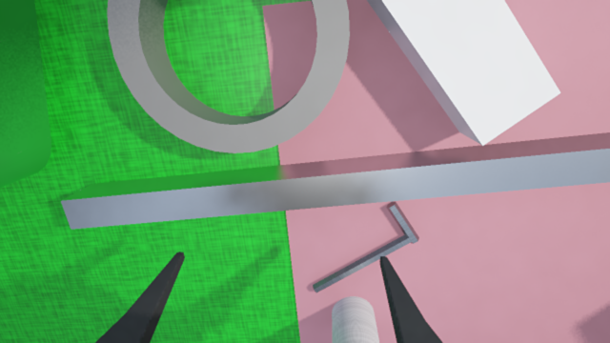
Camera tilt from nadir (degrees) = 18
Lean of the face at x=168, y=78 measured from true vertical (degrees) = 0
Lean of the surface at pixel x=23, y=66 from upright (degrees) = 0
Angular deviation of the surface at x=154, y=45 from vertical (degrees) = 0
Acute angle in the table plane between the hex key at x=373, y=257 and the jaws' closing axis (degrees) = 35
